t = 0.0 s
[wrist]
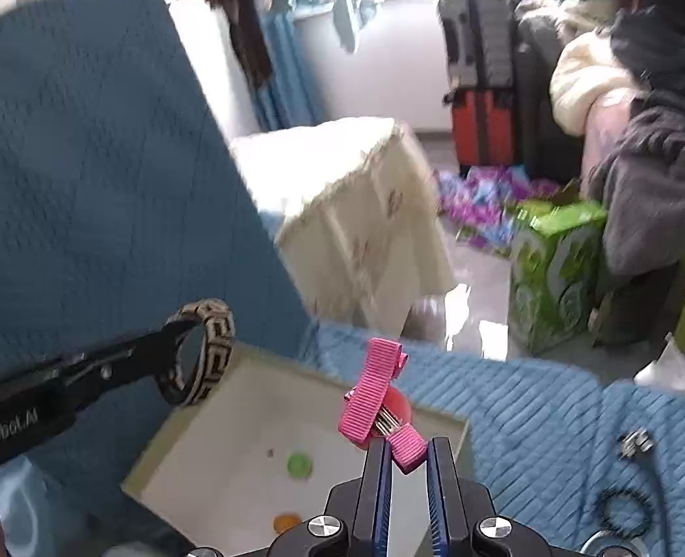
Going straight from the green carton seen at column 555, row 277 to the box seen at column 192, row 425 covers 72 centimetres.
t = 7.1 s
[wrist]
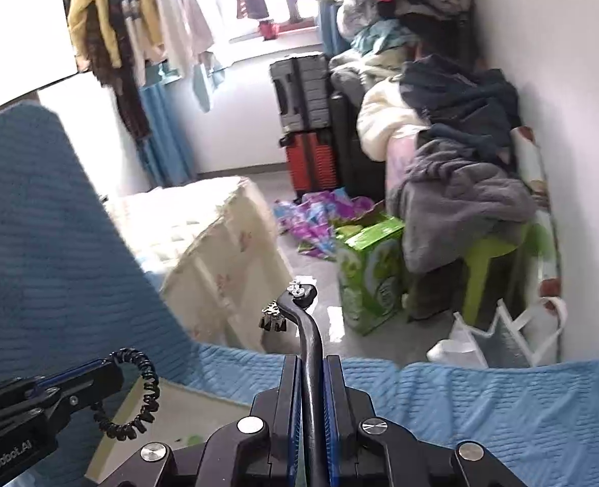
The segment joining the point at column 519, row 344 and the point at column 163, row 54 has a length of 171 centimetres.
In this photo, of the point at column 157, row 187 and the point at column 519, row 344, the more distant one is the point at column 157, row 187.
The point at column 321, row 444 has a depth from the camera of 8 centimetres.
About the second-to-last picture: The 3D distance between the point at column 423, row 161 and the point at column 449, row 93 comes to 84 centimetres.
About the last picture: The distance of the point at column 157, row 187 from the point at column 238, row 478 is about 272 centimetres.
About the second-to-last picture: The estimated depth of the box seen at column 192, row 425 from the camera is 34 centimetres.
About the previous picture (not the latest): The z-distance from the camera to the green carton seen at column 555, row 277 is 74 centimetres.
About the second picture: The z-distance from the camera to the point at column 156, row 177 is 239 centimetres.
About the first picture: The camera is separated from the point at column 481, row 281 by 115 centimetres.
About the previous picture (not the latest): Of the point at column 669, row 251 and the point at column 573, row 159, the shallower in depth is the point at column 669, row 251.
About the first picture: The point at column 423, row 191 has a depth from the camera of 81 centimetres.
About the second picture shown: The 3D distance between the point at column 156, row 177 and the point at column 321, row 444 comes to 268 centimetres.
